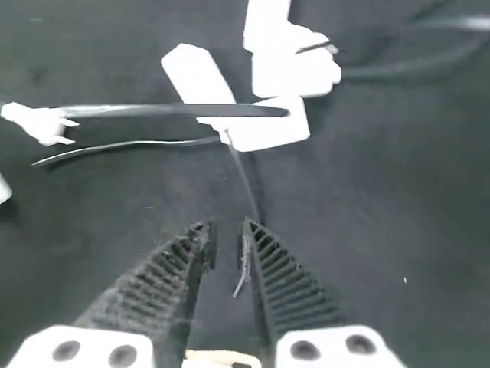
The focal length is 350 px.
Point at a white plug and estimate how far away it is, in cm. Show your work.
Position in the image: (43, 124)
Endpoints: (30, 136), (47, 108)
Apparent span = √((47 - 30)² + (136 - 108)²) = 33 px
Physical span ≈ 2.3 cm
Depth = focal length · physical span / apparent span = 350 · 2.3 / 33 = 24.4 cm
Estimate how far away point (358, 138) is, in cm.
25.2
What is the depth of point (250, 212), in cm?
25.6
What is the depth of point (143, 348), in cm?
7.2
